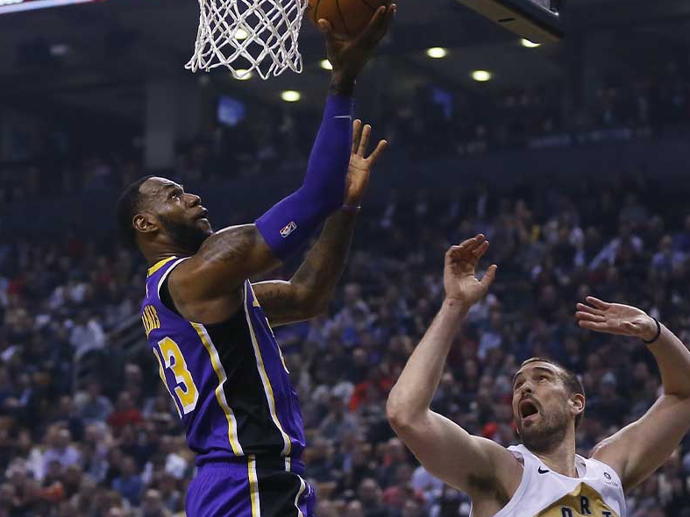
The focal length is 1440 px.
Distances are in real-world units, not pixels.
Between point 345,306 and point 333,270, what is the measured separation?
502 inches

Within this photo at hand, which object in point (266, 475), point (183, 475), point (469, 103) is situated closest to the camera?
point (266, 475)

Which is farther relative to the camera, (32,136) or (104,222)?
(32,136)

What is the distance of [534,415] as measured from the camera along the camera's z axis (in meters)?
4.39

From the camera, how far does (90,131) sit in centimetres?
2730

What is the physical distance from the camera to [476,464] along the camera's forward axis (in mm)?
4128

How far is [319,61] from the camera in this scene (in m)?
22.4

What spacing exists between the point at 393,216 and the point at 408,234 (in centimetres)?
57

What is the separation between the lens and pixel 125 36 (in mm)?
22052

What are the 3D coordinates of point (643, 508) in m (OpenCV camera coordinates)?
(2.31, 1.94, 11.14)

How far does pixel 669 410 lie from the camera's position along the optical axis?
4610mm

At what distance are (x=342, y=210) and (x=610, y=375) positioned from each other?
29.8 feet

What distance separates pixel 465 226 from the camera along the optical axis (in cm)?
1861

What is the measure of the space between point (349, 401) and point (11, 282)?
25.7 feet

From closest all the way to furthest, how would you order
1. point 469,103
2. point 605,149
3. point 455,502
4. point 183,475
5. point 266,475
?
point 266,475, point 455,502, point 183,475, point 605,149, point 469,103

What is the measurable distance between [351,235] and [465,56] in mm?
19051

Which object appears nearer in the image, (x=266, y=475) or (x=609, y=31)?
(x=266, y=475)

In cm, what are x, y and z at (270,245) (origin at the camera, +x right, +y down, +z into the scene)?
(-21, -4, 409)

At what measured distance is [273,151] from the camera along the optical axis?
874 inches

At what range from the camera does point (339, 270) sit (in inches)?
184

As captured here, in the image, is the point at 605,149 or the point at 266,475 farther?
the point at 605,149

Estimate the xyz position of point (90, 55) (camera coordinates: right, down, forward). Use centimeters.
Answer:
(-404, -323, 2309)

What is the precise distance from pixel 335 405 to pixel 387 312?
2.69 metres
